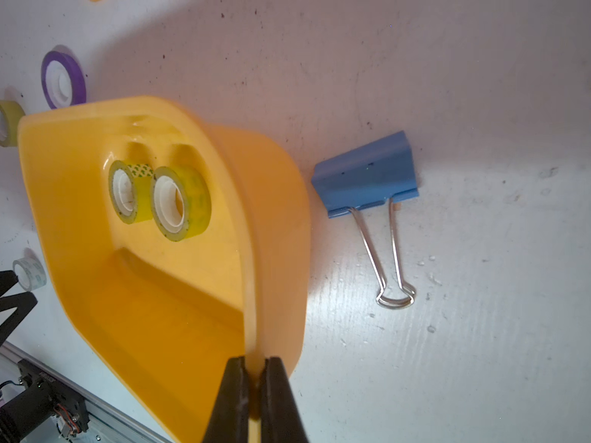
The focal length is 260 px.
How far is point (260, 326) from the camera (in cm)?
8.3
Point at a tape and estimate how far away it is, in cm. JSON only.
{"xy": [182, 201], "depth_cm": 17.3}
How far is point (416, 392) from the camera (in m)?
0.177
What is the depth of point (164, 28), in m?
0.186
